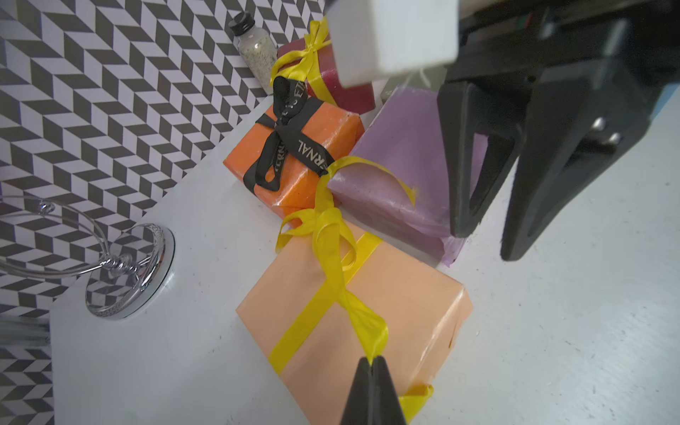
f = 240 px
Please tell me whether the point at (250, 188) or the point at (269, 73) is farther from the camera.
point at (269, 73)

Please tell me whether the point at (83, 52) or the point at (598, 387) is farther from the camera.
point at (83, 52)

How far into the scene is the point at (634, 293), counting from the camera (cm)?
19.7

Tell me the distance from the camera to the point at (299, 251). (Unit: cm)
22.7

How far are the point at (269, 73) and the point at (598, 387) from each other (cm)?
60.6

the depth at the point at (480, 394) (cm)?
19.8

How far is the point at (634, 293) away from the point at (480, 394) (cm)?
15.1

